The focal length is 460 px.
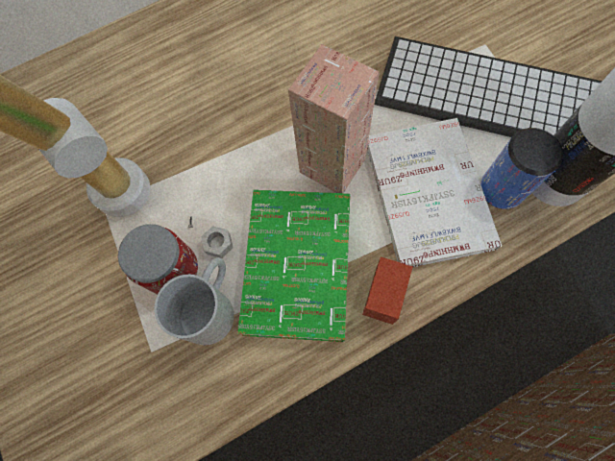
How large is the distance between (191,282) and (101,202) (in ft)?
0.65

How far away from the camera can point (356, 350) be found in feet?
2.03

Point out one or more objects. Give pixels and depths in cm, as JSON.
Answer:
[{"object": "mug", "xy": [195, 306], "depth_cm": 64.2}, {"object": "book", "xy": [296, 266], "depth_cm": 62.3}, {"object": "can", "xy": [521, 167], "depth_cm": 56.1}, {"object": "keyboard", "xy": [479, 88], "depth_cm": 71.7}]

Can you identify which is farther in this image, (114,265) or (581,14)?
(581,14)

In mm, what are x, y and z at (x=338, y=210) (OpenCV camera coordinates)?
(44, -28, 646)

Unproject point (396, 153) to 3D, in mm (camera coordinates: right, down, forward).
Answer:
(132, -115, 684)

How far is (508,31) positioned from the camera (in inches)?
30.29

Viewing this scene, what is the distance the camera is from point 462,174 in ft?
2.19

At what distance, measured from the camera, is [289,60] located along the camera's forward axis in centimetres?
77.1

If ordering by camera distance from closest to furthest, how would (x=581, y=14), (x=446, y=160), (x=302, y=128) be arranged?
1. (x=302, y=128)
2. (x=446, y=160)
3. (x=581, y=14)

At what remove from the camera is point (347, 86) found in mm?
502

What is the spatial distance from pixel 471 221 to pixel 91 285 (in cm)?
54.8

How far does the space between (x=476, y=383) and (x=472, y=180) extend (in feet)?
3.26

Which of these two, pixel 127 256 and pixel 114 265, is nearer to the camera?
pixel 127 256

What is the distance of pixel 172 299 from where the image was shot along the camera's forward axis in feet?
1.94

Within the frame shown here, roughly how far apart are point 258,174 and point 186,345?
0.27 metres

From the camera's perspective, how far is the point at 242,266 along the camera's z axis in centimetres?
66.2

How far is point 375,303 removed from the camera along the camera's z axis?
57.9 cm
